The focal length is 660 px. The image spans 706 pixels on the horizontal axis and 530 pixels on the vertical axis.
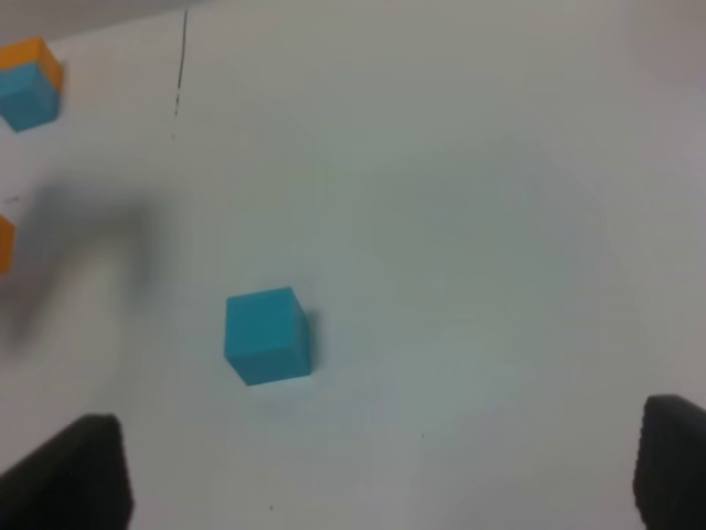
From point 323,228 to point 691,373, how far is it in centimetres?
25.6

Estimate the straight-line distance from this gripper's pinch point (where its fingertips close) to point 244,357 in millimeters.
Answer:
277

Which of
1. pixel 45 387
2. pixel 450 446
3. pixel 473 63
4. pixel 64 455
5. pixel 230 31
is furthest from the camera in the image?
pixel 230 31

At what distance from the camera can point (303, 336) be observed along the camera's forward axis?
418mm

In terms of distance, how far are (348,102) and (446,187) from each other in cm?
13.7

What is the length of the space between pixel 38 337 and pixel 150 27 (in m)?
0.38

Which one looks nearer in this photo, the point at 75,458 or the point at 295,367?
the point at 75,458

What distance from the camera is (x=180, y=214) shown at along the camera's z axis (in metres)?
0.52

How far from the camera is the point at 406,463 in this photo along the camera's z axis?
0.37m

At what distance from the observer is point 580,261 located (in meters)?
0.43

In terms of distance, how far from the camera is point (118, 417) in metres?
0.42

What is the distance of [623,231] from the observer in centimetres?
44.1

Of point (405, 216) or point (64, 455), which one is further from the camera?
point (405, 216)

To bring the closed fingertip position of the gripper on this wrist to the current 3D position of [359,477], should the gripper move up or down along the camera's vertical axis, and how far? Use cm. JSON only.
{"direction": "down", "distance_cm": 8.6}

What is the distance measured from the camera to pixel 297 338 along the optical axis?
399 mm

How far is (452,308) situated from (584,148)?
0.17 m

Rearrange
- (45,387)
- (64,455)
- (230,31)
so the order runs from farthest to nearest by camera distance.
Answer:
1. (230,31)
2. (45,387)
3. (64,455)

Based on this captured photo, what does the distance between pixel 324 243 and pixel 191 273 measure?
100 mm

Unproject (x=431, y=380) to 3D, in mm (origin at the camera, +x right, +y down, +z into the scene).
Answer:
(49, 67, 401)

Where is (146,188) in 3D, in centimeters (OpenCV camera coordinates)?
(-16.8, -6.7, 54.9)

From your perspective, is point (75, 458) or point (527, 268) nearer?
point (75, 458)

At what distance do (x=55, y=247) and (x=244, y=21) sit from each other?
1.009 feet

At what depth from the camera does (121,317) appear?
469mm

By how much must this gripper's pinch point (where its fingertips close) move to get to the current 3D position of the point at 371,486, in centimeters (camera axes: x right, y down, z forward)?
(0.7, 8.9, 24.9)

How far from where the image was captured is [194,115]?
599 millimetres

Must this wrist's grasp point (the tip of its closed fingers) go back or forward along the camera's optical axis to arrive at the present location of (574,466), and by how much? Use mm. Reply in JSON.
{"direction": "forward", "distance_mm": 238}

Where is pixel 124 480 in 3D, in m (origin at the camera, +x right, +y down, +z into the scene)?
(-0.040, 0.038, 0.119)
